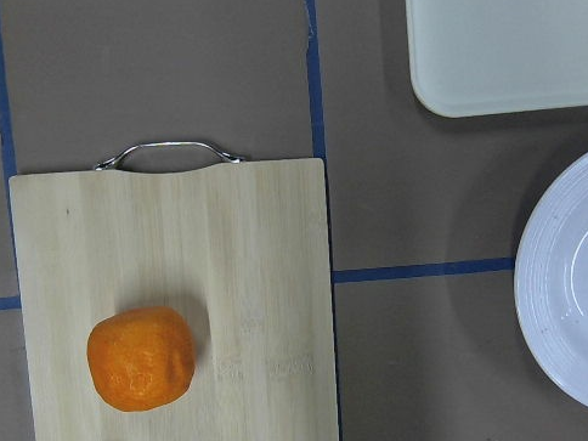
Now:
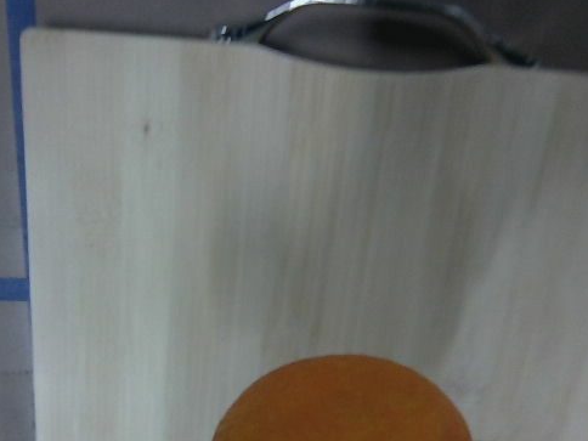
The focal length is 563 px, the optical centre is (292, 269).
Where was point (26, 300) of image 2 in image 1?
[19, 307]
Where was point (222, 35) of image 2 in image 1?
[98, 167]
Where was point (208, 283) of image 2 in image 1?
[106, 283]
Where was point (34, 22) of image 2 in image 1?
[15, 171]
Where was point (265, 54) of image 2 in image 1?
[117, 172]
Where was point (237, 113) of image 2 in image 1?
[109, 199]
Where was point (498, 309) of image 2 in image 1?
[255, 277]
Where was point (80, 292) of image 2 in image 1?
[44, 296]
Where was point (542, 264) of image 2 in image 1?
[271, 251]
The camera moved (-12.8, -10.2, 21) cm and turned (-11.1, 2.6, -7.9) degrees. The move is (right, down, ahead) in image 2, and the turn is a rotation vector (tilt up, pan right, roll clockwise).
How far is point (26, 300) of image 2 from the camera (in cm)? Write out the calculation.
Same point in image 1: (19, 307)
Lens distortion: small
Corrected for the turn = (19, 307) rotated by (11.1, -2.6, 7.9) degrees = (-12, 156)
Shift in y = 156 - 300 = -144 px
Pixels from centre = 156 - 269 = -113 px
Depth = (focal length · move down - pixels from centre · move ahead) / shift = (563 · (-10.2) - (-113) · 21) / (-144) = (-5742.6 - (-2373)) / (-144) = -3369.6 / (-144) = 23.4 cm
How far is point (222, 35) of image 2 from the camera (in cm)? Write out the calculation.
Same point in image 1: (98, 167)
Lens distortion: small
Corrected for the turn = (98, 167) rotated by (11.1, -2.6, 7.9) degrees = (81, 16)
Shift in x = 81 - 222 = -141 px
Pixels from centre = 81 - 292 = -211 px
Depth = (focal length · move right - pixels from centre · move ahead) / shift = (563 · (-12.8) - (-211) · 21) / (-141) = (-7206.4 - (-4431)) / (-141) = -2775.4 / (-141) = 19.7 cm
